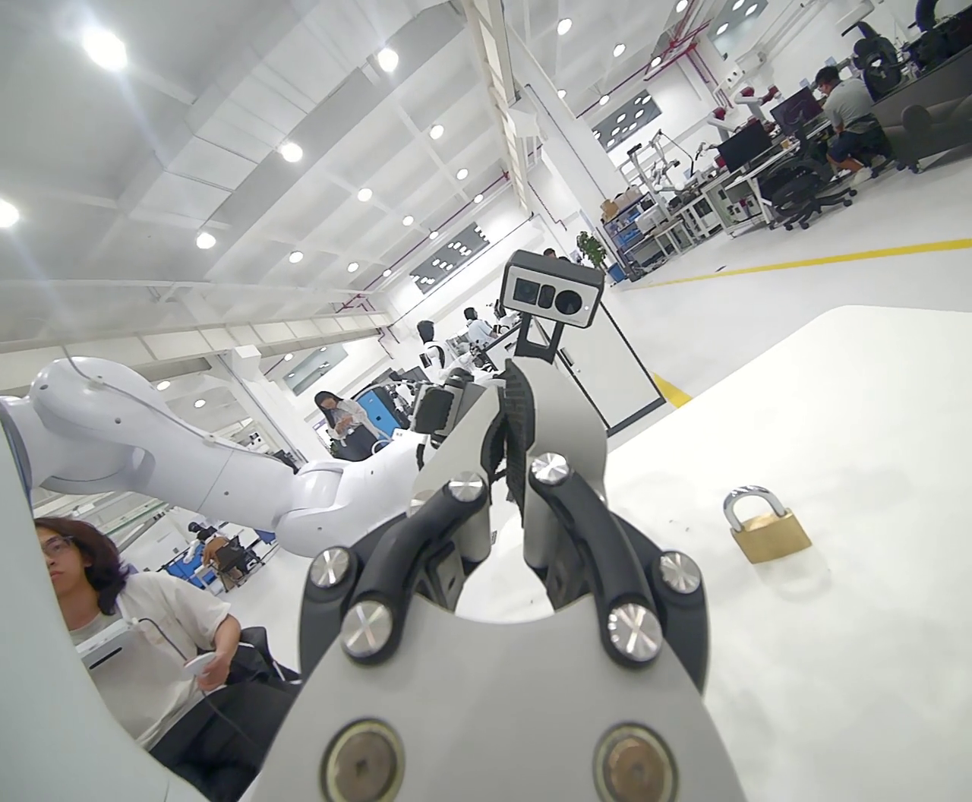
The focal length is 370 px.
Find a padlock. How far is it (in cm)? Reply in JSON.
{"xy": [771, 535], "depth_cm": 25.4}
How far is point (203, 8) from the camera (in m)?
2.082
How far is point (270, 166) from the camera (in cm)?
353.9
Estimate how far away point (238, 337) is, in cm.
508.8
